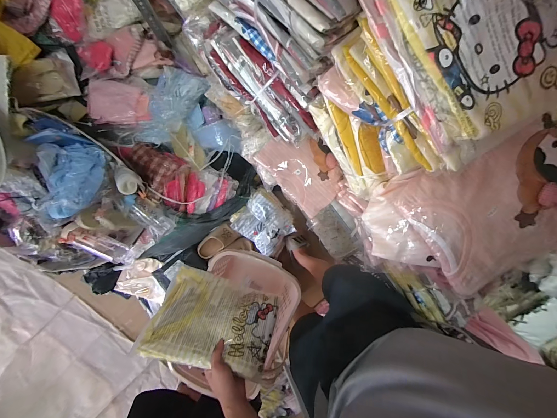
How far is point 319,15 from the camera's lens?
297 millimetres

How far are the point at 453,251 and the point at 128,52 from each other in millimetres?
1223

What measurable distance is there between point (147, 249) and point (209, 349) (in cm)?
73.9

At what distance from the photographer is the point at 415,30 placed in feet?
0.864

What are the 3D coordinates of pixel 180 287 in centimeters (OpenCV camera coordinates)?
(-26.1, 20.8, 66.4)

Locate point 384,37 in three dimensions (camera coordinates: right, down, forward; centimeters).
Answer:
(12.1, -19.5, 28.5)

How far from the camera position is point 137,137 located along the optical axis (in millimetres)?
1037

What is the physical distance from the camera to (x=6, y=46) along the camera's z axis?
0.830 meters

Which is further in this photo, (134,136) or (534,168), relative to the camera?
(134,136)

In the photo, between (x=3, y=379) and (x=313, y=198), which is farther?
(x=3, y=379)

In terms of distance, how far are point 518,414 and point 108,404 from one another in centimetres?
170.3

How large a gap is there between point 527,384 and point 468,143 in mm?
229

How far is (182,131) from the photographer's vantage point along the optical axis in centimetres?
105.8

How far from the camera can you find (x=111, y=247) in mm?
906

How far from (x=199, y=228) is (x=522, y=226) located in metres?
1.066

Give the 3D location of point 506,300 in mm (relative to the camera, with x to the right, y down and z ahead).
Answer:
(1221, 490, 1340)

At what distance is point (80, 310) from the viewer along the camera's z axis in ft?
4.186

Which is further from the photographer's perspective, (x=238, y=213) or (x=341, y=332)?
(x=238, y=213)

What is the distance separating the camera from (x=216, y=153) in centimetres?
105.7

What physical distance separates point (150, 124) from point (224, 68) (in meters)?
0.739

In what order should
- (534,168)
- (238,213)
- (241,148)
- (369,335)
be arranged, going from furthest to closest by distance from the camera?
1. (238,213)
2. (241,148)
3. (369,335)
4. (534,168)

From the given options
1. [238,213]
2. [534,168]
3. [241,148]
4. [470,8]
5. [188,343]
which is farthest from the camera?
[238,213]

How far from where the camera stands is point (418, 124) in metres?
0.329
